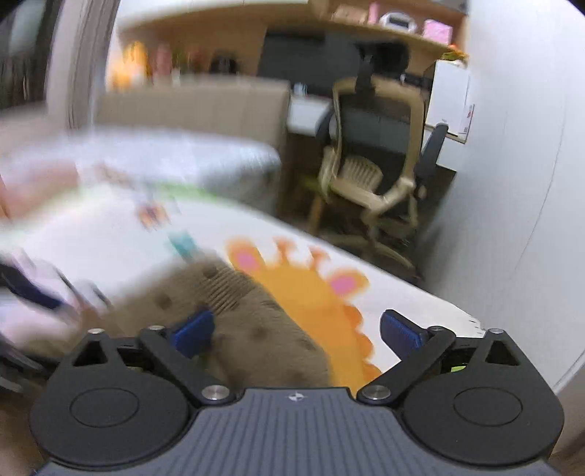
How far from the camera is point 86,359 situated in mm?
62

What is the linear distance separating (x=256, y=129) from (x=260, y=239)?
42.80 inches

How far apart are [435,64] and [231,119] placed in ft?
3.852

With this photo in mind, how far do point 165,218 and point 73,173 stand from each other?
349 mm

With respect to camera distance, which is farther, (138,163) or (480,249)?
(480,249)

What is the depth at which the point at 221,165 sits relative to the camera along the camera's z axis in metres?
0.806

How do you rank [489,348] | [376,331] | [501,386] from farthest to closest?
[376,331]
[489,348]
[501,386]

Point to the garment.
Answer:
(234, 311)

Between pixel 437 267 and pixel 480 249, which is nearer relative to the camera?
pixel 480 249

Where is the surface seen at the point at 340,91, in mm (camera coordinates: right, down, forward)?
(193, -677, 1030)

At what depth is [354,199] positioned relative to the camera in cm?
109.8

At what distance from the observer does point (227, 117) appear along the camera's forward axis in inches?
50.15

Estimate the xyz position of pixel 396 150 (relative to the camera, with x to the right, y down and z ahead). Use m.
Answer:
(0.482, -0.470, 1.191)

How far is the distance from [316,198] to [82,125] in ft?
7.872

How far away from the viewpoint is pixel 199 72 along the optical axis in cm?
149.3

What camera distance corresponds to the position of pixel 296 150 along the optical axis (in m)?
1.550

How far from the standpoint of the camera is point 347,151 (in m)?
1.209

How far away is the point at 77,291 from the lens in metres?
0.217
